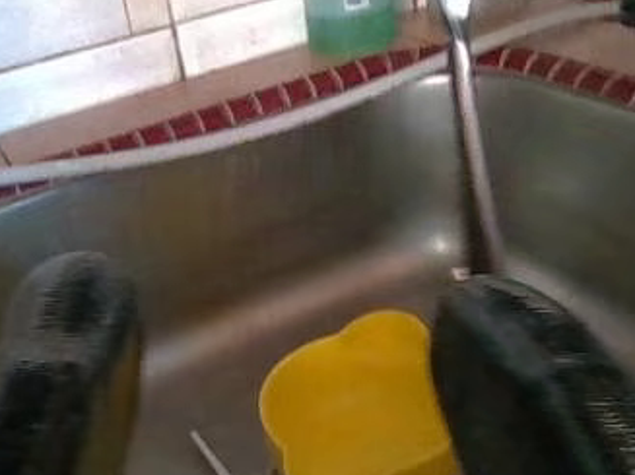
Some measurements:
Quick check: how far is the spot at (x=327, y=278) from the spot at (x=32, y=57)?
(A) 20.3 inches
(B) 9.6 inches
(C) 6.6 inches
(D) 13.9 inches
(B) 9.6 inches
Quick check: how far is the spot at (x=146, y=84) from the spot at (x=100, y=39)?
(A) 1.7 inches
(B) 5.1 inches
(C) 3.0 inches
(D) 1.0 inches
(A) 1.7 inches
Quick check: how far is the spot at (x=123, y=115) from the spot at (x=181, y=227)?
(A) 10.8 inches
(B) 3.4 inches
(C) 6.1 inches
(D) 19.1 inches
(B) 3.4 inches
the depth at the spot at (x=100, y=39)?
(A) 5.2 inches
(B) 8.1 inches
(C) 12.7 inches
(D) 19.9 inches
(D) 19.9 inches
What's the range from the camera to the spot at (x=327, y=278)?
(A) 12.5 inches
(B) 21.5 inches
(C) 7.3 inches
(B) 21.5 inches
Please tell me the depth of the spot at (x=358, y=111) as seen from the camera.
(A) 32.0 inches
(B) 19.8 inches
(B) 19.8 inches
From this vantage point, how far off is the spot at (x=123, y=115)?
(A) 19.6 inches
(B) 35.0 inches
(C) 62.5 inches
(A) 19.6 inches
